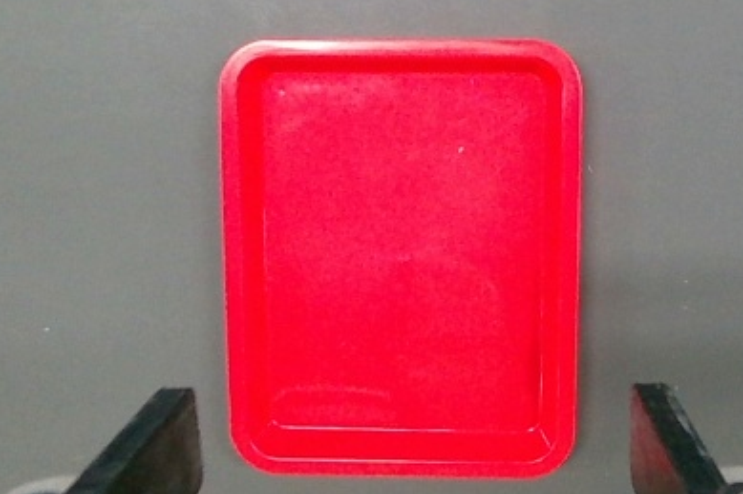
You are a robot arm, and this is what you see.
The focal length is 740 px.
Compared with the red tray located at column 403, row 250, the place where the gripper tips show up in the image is lower.
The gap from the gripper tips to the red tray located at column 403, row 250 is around 40.9cm.
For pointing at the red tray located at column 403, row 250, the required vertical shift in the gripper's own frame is down.
